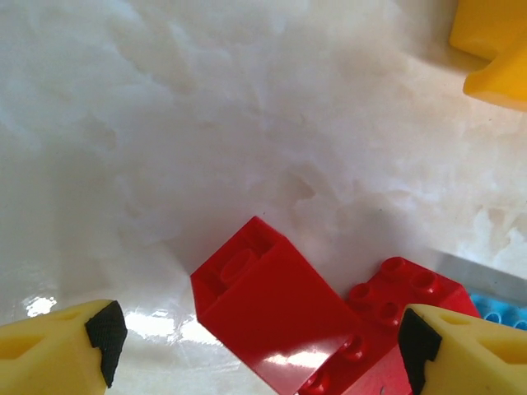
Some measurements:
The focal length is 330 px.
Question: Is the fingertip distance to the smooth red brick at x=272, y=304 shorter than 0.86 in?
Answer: yes

